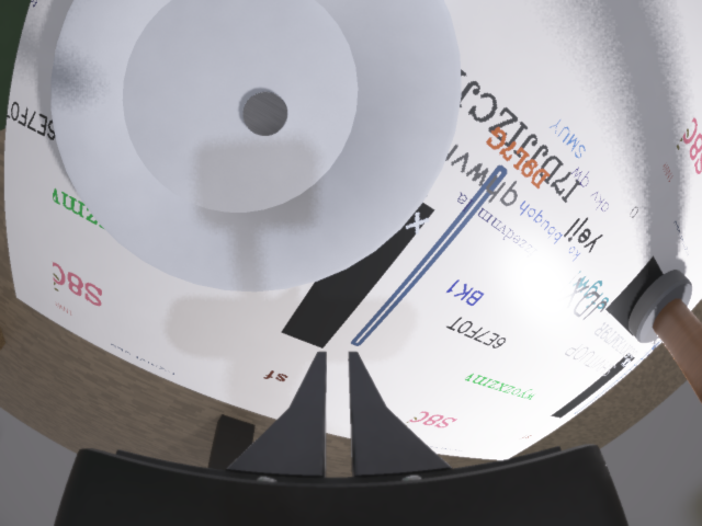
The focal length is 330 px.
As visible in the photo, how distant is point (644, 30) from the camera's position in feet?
0.379

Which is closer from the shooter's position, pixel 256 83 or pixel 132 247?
pixel 256 83

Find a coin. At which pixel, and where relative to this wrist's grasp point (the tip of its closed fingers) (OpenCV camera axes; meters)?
[264, 113], offset (-0.038, -0.108, 0.032)

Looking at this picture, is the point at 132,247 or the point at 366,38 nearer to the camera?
the point at 366,38

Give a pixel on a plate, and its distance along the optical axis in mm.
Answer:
[228, 181], 171 mm

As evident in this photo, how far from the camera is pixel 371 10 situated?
120mm

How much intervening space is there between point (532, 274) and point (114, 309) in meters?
0.332

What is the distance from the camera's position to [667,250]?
21.5 cm

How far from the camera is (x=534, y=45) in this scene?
134 millimetres

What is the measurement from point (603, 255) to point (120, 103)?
0.349m

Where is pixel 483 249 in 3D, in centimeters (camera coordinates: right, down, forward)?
(8.7, -0.9, 20.7)

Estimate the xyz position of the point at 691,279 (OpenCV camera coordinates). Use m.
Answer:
(0.392, 0.020, 0.240)

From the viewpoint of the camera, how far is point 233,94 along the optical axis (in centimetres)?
14.5

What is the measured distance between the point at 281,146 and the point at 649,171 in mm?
260

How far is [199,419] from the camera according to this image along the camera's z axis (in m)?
1.761

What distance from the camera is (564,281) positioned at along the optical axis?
0.744 ft

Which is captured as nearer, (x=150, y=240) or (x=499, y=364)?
(x=150, y=240)

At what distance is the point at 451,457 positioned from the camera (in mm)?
2209

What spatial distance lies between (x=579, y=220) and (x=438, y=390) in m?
0.199
